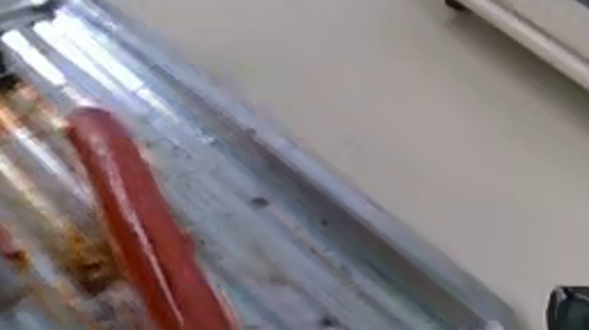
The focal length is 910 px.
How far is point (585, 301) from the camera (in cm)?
9.8
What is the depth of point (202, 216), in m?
0.297
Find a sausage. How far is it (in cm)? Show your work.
Location: (191, 326)
Edges: (124, 276), (192, 242)
Apparent size = sqrt((192 - 124)^2 + (276 - 242)^2) = 76 px
True size: about 2.1 cm
Distance = focal length * true size / apparent size = 910 * 2.1 / 76 = 25.1 cm
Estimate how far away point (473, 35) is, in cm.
45.1
